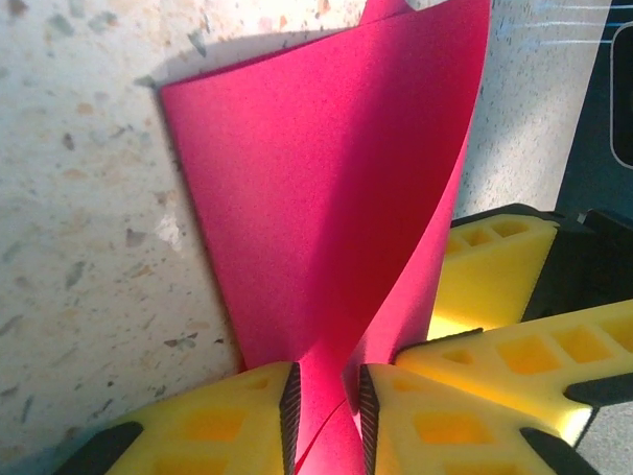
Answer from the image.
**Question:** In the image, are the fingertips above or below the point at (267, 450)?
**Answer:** Above

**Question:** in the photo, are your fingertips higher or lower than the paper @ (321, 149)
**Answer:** Lower

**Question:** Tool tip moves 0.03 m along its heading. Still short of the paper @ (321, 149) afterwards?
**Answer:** No

